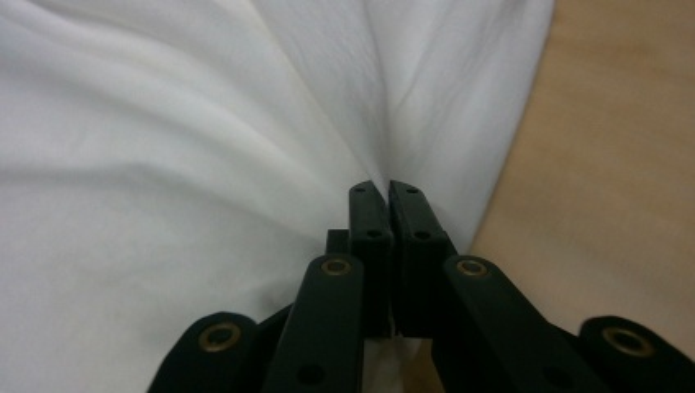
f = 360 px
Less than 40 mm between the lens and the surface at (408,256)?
No
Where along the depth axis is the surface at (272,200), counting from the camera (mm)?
About 124 mm
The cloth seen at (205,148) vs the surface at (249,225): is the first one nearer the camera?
No
